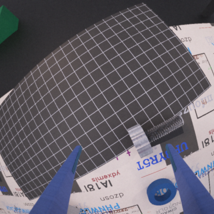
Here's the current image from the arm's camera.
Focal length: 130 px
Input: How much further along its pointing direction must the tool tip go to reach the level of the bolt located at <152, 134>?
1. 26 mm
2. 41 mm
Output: 2. 41 mm
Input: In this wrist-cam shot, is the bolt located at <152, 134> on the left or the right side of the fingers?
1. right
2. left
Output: 1. right
